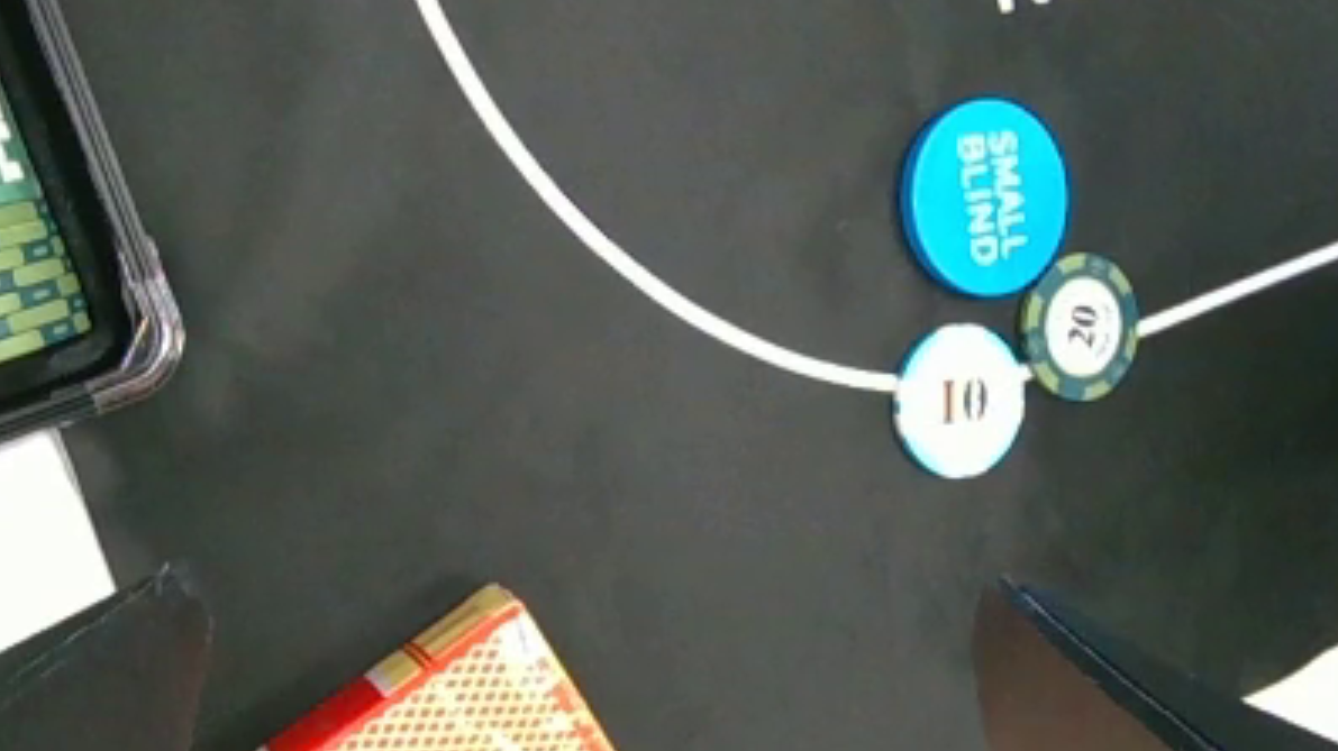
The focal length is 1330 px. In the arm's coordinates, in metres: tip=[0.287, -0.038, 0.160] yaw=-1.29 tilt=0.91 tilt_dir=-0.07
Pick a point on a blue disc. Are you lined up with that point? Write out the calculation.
Blue disc: at (982, 173)
Spot straight below the gripper: (333, 508)
Offset right in the image ≈ 0.165 m
Offset up in the image ≈ 0.081 m
Image right, in the arm's axes = (cos(yaw), sin(yaw)) = (cos(-1.29), sin(-1.29)) = (0.277, -0.961)
Image up, in the arm's axes = (-sin(yaw), cos(yaw)) = (0.961, 0.277)
Move = offset right × image right + offset up × image up = 0.165 × (0.277, -0.961) + 0.081 × (0.961, 0.277) = (0.124, -0.136) m
Target = tip + move = (0.287, -0.038) + (0.124, -0.136) = (0.411, -0.174) m
Distance to move = √(0.124² + (-0.136)²) = 0.184 m
Lined up (within 0.02 m)? 0.184 ≥ 0.02, so no
